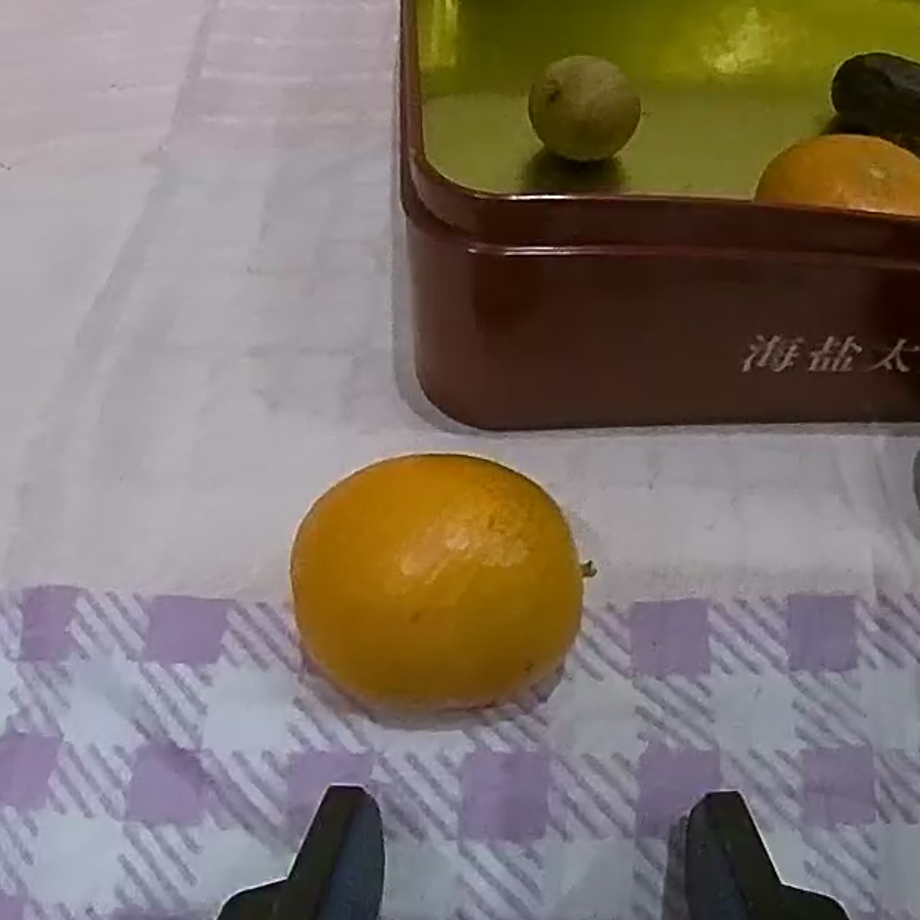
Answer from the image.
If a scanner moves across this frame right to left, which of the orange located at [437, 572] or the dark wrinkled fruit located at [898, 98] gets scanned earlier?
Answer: the dark wrinkled fruit
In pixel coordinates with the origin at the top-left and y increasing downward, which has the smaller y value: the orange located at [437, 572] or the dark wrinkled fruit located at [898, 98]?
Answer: the dark wrinkled fruit
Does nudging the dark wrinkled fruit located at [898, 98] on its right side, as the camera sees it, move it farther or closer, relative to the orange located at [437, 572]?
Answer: closer
